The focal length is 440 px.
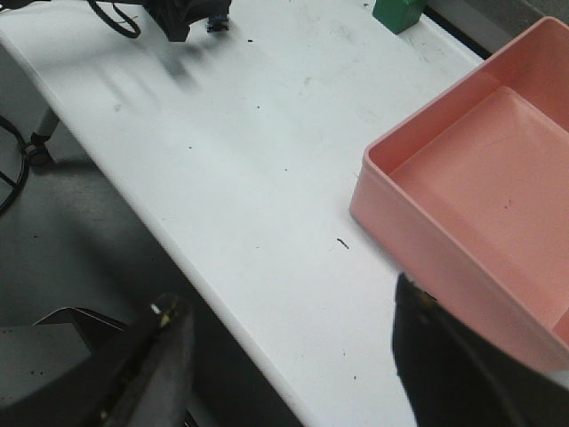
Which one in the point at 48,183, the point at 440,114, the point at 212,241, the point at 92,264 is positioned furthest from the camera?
the point at 48,183

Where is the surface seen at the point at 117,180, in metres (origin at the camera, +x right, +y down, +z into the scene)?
(-0.166, -0.023, 0.445)

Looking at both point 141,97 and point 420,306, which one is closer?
point 420,306

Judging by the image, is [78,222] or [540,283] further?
[78,222]

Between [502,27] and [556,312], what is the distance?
0.342 meters

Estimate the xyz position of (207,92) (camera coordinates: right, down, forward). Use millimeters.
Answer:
(-87, -129, 511)

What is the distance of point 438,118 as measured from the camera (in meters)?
0.460

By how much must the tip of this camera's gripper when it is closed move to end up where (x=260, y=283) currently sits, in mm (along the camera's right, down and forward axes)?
(-23, 43, 294)

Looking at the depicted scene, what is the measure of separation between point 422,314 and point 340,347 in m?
0.316

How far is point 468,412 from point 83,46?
0.562 m

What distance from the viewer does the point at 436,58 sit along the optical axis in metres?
0.581

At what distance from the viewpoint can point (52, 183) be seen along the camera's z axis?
125.7 cm

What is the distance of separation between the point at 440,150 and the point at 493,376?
1.527 feet

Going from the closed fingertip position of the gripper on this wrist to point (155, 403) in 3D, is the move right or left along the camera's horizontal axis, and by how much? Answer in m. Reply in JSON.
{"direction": "left", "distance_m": 0.029}

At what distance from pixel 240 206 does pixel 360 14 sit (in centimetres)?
34.2

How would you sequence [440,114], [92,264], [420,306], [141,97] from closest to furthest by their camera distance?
[420,306], [440,114], [141,97], [92,264]

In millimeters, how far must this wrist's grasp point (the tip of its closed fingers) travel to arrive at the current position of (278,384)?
285

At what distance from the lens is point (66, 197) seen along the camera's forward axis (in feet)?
4.072

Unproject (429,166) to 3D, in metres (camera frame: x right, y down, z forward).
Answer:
(0.166, -0.041, 0.492)

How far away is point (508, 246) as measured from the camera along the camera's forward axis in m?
0.456

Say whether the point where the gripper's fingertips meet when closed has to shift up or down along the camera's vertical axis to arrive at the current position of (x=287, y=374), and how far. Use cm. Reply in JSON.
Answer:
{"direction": "down", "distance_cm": 11.5}

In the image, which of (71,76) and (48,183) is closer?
(71,76)

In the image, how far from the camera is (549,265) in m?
0.451

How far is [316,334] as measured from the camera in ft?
1.295

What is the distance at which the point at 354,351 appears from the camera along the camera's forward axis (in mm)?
392

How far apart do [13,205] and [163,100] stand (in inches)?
37.14

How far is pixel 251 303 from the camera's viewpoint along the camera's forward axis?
401 mm
